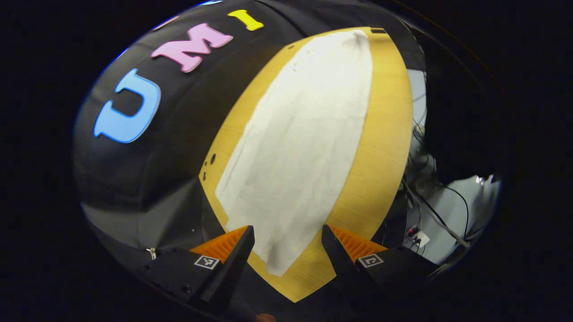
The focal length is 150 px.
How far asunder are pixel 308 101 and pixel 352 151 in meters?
0.178

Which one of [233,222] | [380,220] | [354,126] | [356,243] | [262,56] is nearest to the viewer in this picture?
[356,243]

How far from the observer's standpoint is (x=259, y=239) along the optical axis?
249 mm

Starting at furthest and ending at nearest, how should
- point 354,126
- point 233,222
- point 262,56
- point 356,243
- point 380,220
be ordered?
1. point 262,56
2. point 233,222
3. point 354,126
4. point 380,220
5. point 356,243

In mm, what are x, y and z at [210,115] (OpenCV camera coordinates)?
(-390, -284, 629)

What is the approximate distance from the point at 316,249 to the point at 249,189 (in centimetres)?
21.5

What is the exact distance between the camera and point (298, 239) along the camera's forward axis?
7.71 inches

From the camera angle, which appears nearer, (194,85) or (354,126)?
(354,126)

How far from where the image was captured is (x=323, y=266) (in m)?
0.149

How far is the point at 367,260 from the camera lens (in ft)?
0.199

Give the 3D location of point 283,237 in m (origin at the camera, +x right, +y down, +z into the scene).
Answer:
(-0.005, 0.144, 0.215)

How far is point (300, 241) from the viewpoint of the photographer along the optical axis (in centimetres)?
19.2

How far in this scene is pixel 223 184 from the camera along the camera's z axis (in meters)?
0.432

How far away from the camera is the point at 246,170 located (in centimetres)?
36.0

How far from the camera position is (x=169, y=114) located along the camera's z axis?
454 mm

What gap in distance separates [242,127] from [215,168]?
22.4 cm

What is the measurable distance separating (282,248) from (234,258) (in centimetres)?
15.8

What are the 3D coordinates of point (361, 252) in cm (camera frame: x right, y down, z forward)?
(5.7, 7.7, 7.7)

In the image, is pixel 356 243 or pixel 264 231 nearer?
pixel 356 243

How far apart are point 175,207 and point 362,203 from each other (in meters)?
0.756

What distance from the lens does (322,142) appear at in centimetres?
23.2

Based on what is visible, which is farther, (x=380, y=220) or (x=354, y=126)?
(x=354, y=126)

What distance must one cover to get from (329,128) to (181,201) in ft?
2.417
